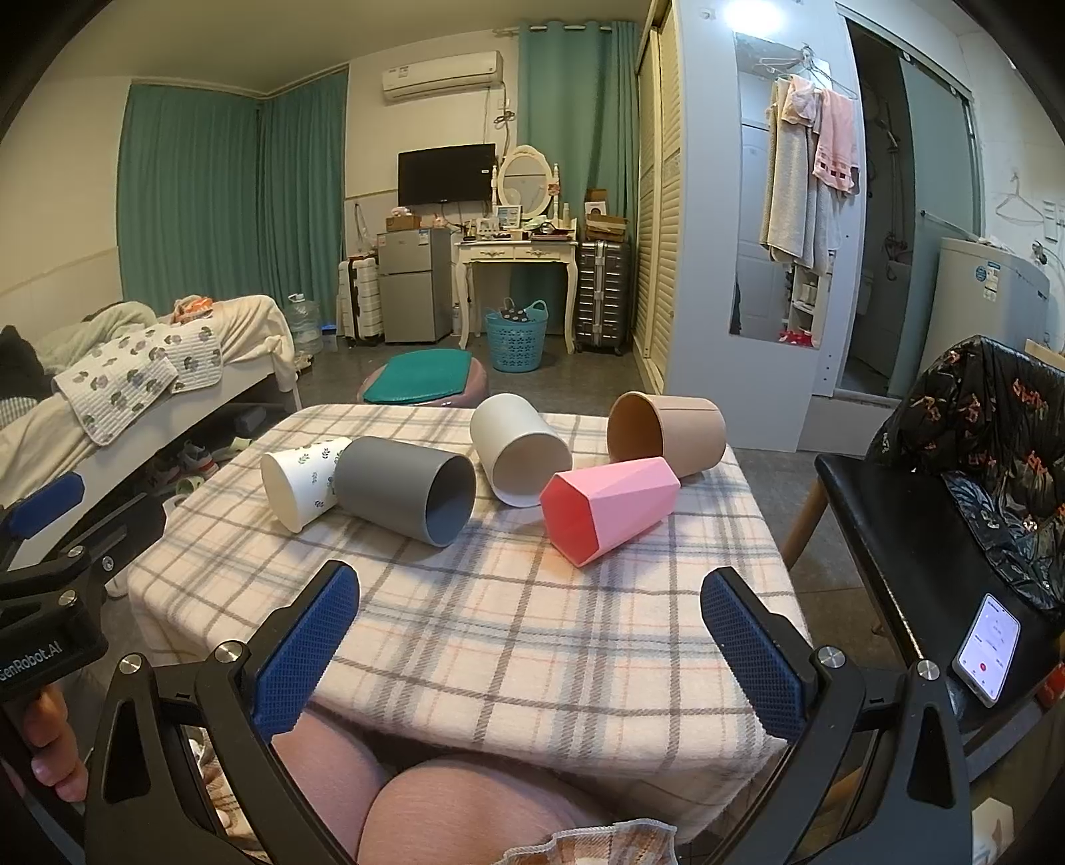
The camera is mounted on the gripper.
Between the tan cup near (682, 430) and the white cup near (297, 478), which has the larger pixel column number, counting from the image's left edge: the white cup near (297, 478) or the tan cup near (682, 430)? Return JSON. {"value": "the tan cup"}
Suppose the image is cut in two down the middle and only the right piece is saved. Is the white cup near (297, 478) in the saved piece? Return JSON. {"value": "no"}
